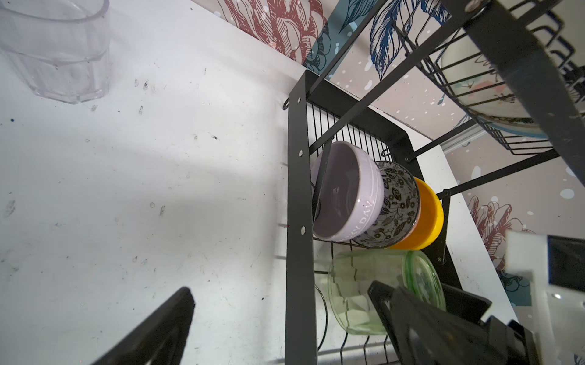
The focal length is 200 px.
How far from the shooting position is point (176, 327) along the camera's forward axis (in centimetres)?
8.2

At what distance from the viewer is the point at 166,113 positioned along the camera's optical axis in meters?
0.25

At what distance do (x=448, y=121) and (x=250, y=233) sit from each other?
2.671 feet

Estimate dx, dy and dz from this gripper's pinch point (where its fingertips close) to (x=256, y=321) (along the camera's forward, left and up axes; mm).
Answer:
(117, 36, -87)

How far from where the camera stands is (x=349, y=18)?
0.45m

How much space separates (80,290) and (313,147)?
241mm

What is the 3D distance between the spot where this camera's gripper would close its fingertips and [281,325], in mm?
162

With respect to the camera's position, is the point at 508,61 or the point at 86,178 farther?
the point at 86,178

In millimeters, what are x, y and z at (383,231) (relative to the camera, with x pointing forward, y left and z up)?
(306, -137, -74)

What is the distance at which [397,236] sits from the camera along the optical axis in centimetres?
26.3

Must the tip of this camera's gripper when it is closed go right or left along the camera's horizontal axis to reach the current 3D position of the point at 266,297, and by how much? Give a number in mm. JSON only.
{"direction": "left", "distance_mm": 27}

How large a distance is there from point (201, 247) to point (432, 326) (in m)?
0.20

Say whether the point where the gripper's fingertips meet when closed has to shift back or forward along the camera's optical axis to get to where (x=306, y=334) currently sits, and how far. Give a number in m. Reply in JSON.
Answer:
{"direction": "forward", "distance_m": 0.076}

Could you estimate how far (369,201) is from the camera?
0.677 ft

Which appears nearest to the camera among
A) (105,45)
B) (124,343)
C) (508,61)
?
(124,343)

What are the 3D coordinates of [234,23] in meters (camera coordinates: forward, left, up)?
(0.430, 0.118, 0.302)

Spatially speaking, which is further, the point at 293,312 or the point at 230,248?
the point at 230,248

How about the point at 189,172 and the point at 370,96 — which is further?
the point at 189,172

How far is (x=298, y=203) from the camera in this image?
237mm

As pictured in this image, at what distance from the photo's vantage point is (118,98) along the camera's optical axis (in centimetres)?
23.0

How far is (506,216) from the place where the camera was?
2.045 ft

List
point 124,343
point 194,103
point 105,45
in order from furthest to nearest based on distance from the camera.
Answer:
1. point 194,103
2. point 105,45
3. point 124,343

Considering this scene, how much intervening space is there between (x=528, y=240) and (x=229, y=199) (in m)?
0.27

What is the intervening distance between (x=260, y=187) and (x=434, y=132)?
2.527 ft

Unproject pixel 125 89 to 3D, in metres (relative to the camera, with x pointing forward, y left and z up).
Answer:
(0.238, 0.193, 0.097)

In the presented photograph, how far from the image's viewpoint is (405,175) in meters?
0.28

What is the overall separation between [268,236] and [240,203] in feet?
0.17
